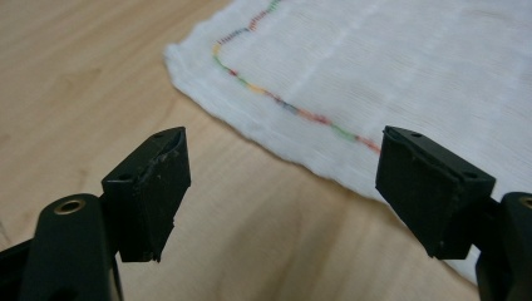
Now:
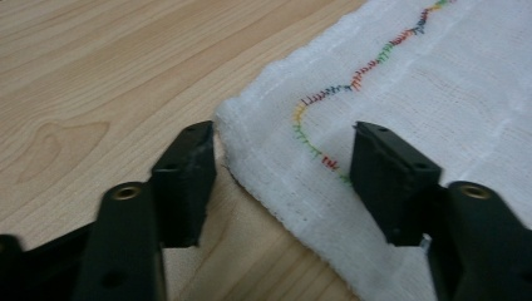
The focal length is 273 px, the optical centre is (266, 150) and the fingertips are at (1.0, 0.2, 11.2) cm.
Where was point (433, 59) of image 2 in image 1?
[305, 5]
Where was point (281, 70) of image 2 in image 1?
[205, 26]
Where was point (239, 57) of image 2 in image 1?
[178, 22]
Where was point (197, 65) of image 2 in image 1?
[152, 31]
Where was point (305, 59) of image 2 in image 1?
[220, 17]
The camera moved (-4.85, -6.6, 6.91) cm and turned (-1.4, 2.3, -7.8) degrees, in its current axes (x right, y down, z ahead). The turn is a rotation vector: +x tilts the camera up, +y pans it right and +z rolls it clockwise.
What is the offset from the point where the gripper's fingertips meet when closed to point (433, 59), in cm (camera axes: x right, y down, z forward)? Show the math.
Same point in image 1: (305, 5)
Lens distortion: small
Without the rotation = (305, 5) rotated by (1.4, -2.3, 7.8) degrees = (314, 3)
Parallax in x = 314 − 433 = -119 px
Pixels from centre = 314 − 266 = 48 px
Depth = (focal length × move right − pixels from centre × move ahead) ÷ parallax = (273 × (-4.85) − 48 × 6.91) ÷ (-119) = (-1324.05 − 331.68) ÷ (-119) = -1655.73 ÷ (-119) = 13.9 cm
Right of the camera = (x − centre x) × depth ÷ focal length = (433 − 266) × 13.9 ÷ 273 = 8.5 cm
Down from the camera = (y − centre y) × depth ÷ focal length = (59 − 150) × 13.9 ÷ 273 = -4.6 cm
From the fingertips = (right, down, depth) − fingertips = (8.5, -4.6, 13.9) − (1.0, 0.2, 11.2) = (7.5, -4.8, 2.7) cm
Between the fingers? no
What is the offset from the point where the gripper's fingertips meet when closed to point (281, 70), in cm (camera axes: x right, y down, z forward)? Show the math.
Same point in image 1: (205, 26)
Lens distortion: small
Without the rotation = (205, 26) rotated by (1.4, -2.3, 7.8) degrees = (211, 9)
Parallax in x = 211 − 281 = -70 px
Pixels from centre = 211 − 266 = -55 px
Depth = (focal length × move right − pixels from centre × move ahead) ÷ parallax = (273 × (-4.85) − (-55) × 6.91) ÷ (-70) = (-1324.05 − (-380.05)) ÷ (-70) = -944 ÷ (-70) = 13.5 cm
Right of the camera = (x − centre x) × depth ÷ focal length = (281 − 266) × 13.5 ÷ 273 = 0.7 cm
Down from the camera = (y − centre y) × depth ÷ focal length = (70 − 150) × 13.5 ÷ 273 = -4.0 cm
From the fingertips = (right, down, depth) − fingertips = (0.7, -4.0, 13.5) − (1.0, 0.2, 11.2) = (-0.3, -4.2, 2.3) cm
Between the fingers? no
